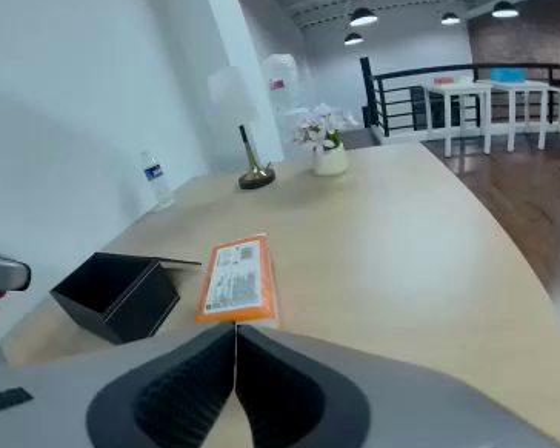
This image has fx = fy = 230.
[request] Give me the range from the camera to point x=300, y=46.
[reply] about 4849 mm
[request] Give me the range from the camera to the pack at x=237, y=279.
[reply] about 287 mm
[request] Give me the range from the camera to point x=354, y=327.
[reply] about 284 mm
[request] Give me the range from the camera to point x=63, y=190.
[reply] about 509 mm
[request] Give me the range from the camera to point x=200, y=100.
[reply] about 1163 mm
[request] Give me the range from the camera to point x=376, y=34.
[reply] about 4333 mm
